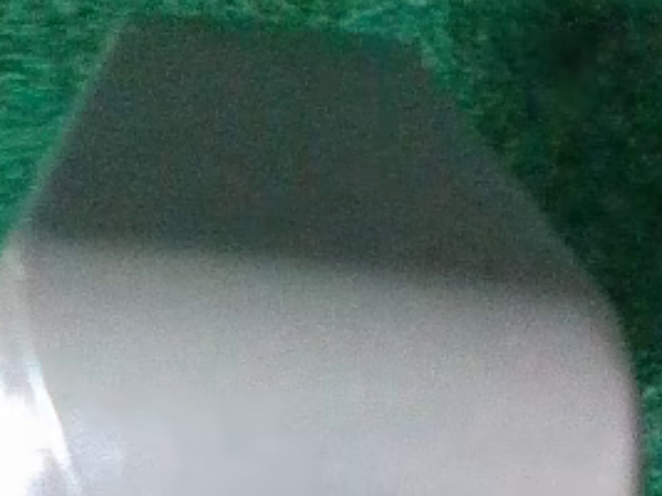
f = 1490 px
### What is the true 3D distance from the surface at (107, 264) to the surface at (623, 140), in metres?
~0.175 m

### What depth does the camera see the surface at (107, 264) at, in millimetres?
79 mm, roughly.

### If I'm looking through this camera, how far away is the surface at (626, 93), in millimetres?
242 mm or so.

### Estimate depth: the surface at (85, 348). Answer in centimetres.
The surface at (85, 348) sits about 7.6 cm away.

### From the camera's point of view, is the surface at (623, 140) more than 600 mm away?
Nope.

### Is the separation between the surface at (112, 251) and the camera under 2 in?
Nope.

